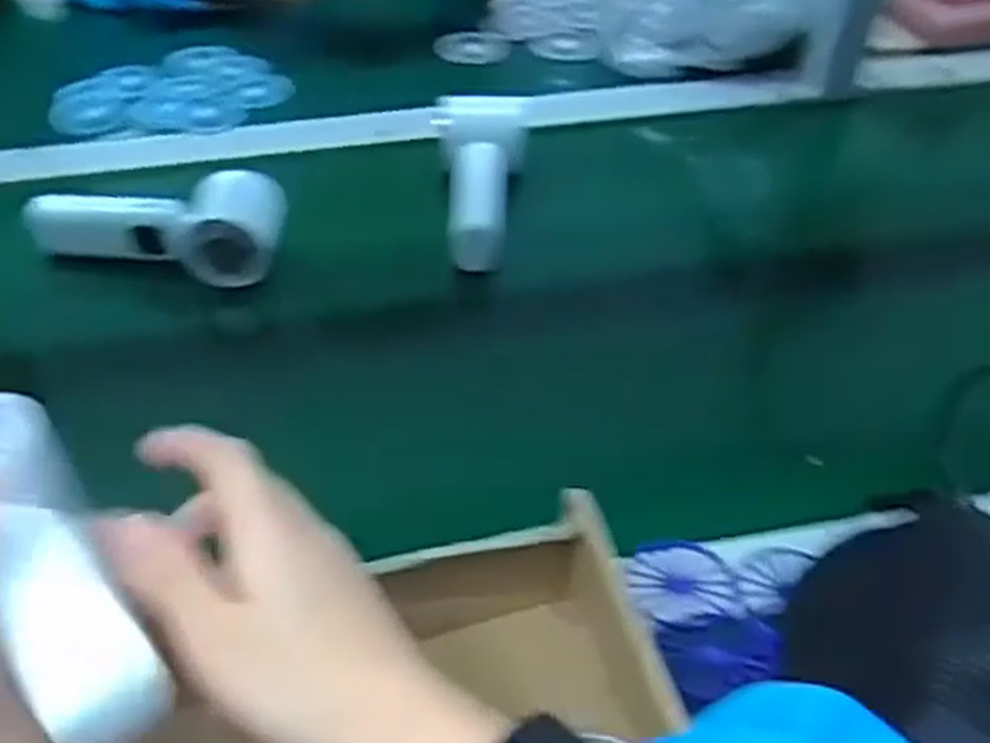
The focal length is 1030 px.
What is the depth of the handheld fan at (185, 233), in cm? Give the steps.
Edge pixels: (23, 223), (285, 223)
Real size ≈ 17.4 cm
Apparent size = 285 - 23 = 262 px
Distance = focal length * real size / apparent size = 1030 * 17.4 / 262 = 68.4 cm
